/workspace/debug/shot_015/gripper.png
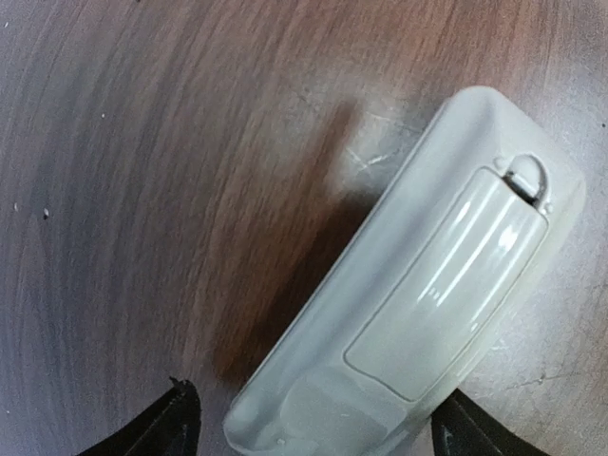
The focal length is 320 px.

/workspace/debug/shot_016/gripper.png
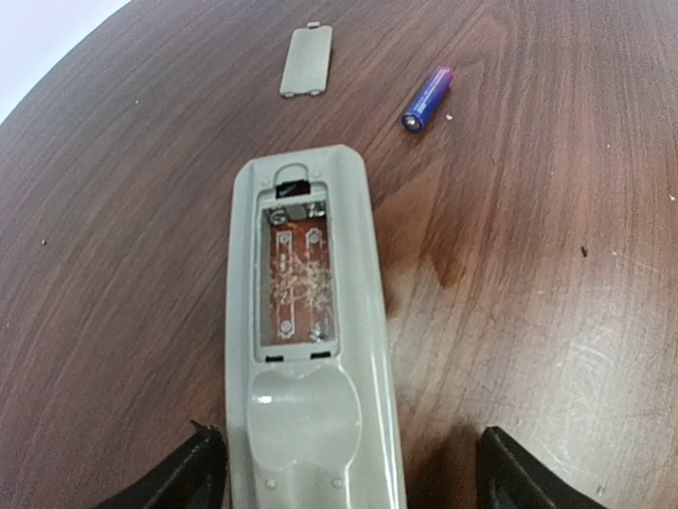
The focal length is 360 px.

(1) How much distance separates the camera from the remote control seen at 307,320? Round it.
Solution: 4 in.
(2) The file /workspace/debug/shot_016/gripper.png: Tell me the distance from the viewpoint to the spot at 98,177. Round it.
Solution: 6 in.
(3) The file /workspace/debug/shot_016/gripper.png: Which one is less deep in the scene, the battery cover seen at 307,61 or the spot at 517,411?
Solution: The spot at 517,411.
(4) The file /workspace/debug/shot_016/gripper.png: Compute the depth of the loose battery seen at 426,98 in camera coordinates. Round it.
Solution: 6 in.
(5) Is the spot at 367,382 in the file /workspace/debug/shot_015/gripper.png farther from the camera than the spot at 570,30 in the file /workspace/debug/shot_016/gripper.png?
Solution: No.
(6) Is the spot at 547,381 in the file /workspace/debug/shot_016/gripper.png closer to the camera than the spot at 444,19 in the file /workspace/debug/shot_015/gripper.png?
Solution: No.
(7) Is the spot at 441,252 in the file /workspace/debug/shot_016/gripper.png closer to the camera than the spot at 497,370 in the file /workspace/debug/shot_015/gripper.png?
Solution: No.
